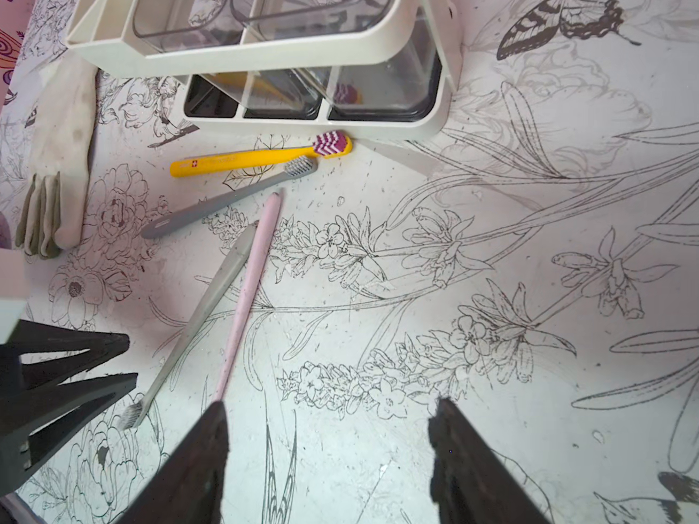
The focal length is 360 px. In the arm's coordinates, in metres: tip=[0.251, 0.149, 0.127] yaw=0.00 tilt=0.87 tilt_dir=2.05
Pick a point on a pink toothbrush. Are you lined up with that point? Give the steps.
Pink toothbrush: at (268, 218)
Going straight down, the gripper lands at: (435, 376)
Offset right in the image ≈ -0.117 m
Offset up in the image ≈ 0.098 m
Image right, in the arm's axes = (cos(yaw), sin(yaw)) = (cos(0.00), sin(0.00)) = (1.000, 0.000)
Image up, in the arm's axes = (-sin(yaw), cos(yaw)) = (0.000, 1.000)
Move = offset right × image right + offset up × image up = -0.117 × (1.000, 0.000) + 0.098 × (0.000, 1.000) = (-0.117, 0.098) m
Goal = tip + move = (0.251, 0.149) + (-0.117, 0.098) = (0.134, 0.247) m
Length of the move = √((-0.117)² + 0.098²) = 0.153 m
Lined up (within 0.02 m)? 0.153 ≥ 0.02, so no
